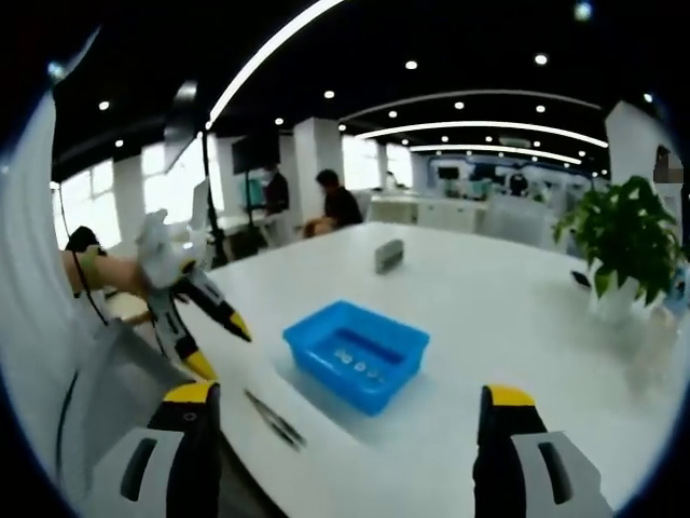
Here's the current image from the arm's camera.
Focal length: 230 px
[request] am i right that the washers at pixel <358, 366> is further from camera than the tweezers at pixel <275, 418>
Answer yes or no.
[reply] Yes.
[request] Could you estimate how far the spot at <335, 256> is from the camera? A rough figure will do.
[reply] 0.78 m.
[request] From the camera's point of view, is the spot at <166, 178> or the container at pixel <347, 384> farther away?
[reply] The spot at <166, 178>.
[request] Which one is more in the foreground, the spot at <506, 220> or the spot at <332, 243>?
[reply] The spot at <332, 243>.
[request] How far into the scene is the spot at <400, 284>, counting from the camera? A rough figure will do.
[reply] 0.55 m.
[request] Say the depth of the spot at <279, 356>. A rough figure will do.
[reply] 0.33 m.
